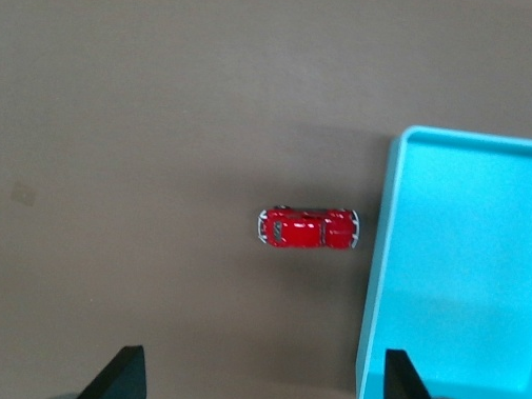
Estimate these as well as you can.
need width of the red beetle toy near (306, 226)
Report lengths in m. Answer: about 0.045 metres
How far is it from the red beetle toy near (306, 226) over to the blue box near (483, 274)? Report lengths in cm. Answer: about 22.4 centimetres
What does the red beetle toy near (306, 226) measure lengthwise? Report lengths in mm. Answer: about 117 millimetres
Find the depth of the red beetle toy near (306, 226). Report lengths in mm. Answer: about 453 millimetres
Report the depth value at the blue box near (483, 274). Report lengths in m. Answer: about 0.488 metres
